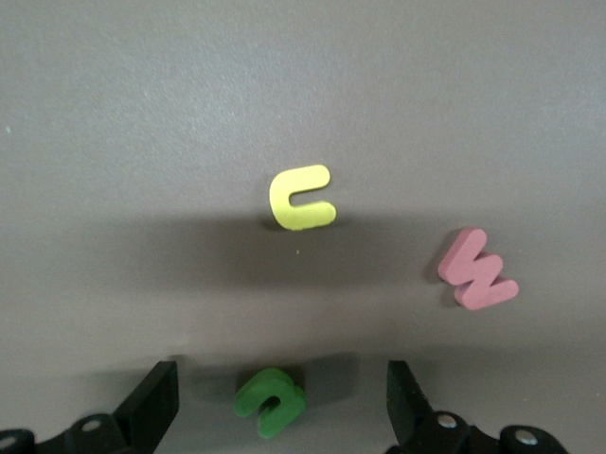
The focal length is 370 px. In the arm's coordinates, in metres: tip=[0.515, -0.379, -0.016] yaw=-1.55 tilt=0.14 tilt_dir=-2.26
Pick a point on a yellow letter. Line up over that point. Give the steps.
Yellow letter: at (281, 200)
Going straight down, the gripper lands at: (282, 369)
Error right in the picture ≈ 0.002 m
Error up in the picture ≈ 0.078 m
Picture right, in the arm's axes = (cos(yaw), sin(yaw)) = (cos(-1.55), sin(-1.55)) = (0.021, -1.000)
Picture up, in the arm's axes = (-sin(yaw), cos(yaw)) = (1.000, 0.021)
Move = error right × picture right + error up × picture up = 0.002 × (0.021, -1.000) + 0.078 × (1.000, 0.021) = (0.078, 0.000) m
Goal = tip + move = (0.515, -0.379) + (0.078, 0.000) = (0.593, -0.379) m
Length of the move = √(0.078² + 0.000²) = 0.078 m
Lined up to begin with (within 0.02 m)? 0.078 ≥ 0.02, so no
